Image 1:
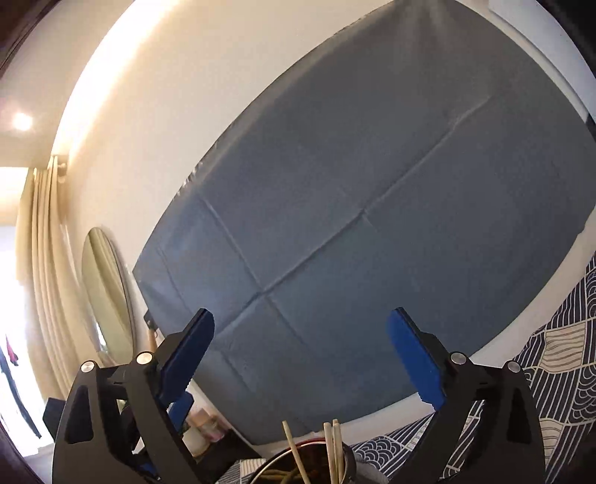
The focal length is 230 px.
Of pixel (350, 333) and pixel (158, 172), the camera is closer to pixel (350, 333).
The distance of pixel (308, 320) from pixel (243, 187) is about 0.252 meters.
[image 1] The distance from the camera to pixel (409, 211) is 0.292 meters.
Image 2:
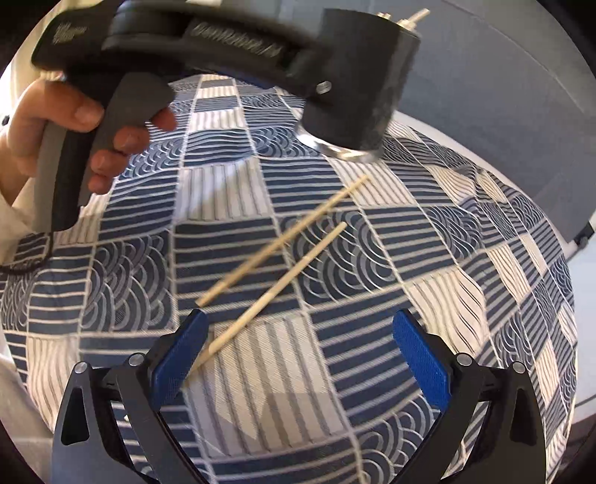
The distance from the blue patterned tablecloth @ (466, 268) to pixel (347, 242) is 0.121 meters.
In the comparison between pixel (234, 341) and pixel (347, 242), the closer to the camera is pixel (234, 341).
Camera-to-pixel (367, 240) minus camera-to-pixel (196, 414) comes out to 0.084 meters.
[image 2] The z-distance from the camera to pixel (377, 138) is 0.227 meters.
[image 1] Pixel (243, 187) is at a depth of 0.386 meters.
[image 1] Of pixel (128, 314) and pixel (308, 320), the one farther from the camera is pixel (128, 314).
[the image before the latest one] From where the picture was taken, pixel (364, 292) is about 0.323 meters away.
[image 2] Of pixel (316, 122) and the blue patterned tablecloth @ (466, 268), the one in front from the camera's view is the blue patterned tablecloth @ (466, 268).
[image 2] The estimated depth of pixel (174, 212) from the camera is 0.154 meters.
